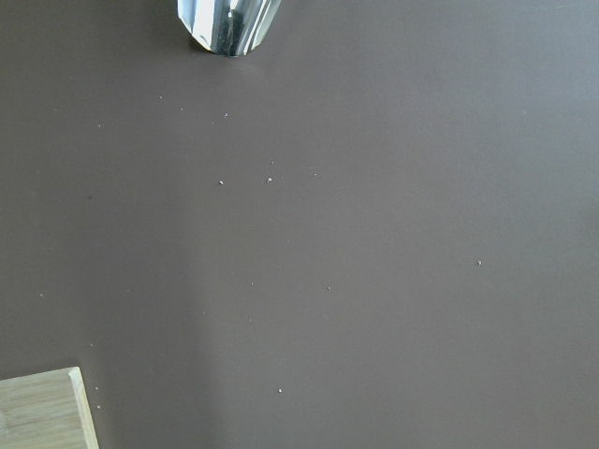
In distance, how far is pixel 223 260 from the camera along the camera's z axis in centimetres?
35.6

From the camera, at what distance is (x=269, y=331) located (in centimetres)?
36.1

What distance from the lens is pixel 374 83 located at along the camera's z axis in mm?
355

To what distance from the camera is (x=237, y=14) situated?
0.328 meters

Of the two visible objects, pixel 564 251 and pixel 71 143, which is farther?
pixel 564 251

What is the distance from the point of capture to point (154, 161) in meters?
0.350

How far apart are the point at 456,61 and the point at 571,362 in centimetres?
27.7

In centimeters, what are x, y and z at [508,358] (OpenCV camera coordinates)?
(17.9, 11.7, 37.2)

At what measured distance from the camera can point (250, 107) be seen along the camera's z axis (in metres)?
0.351

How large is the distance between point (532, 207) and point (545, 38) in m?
0.141

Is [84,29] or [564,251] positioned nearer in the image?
[84,29]

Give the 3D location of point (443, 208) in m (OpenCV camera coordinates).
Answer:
(0.120, -0.013, 0.363)

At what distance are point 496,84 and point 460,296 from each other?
0.589ft

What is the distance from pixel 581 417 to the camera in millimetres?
379

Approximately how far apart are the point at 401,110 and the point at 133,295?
0.879ft

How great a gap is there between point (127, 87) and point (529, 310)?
382 millimetres

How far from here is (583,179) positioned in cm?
36.8

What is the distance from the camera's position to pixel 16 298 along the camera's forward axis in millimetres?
350

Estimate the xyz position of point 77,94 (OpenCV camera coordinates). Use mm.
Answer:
(-178, -103, 344)

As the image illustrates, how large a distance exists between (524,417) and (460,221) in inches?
7.17
